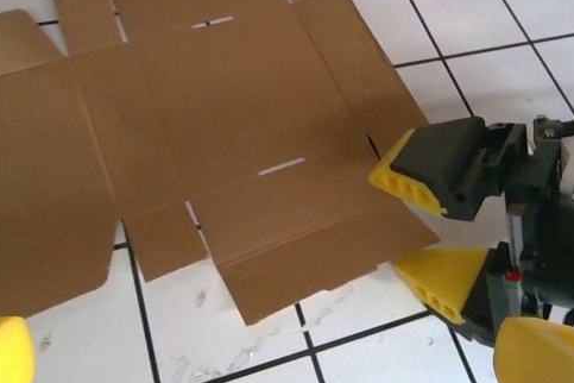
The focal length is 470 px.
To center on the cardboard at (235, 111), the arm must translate left.
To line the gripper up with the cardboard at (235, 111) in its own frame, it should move 0.7 inches to the left and 2.1 inches down.
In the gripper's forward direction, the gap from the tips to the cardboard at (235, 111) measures 11.3 inches.
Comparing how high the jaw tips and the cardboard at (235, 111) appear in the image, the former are lower.
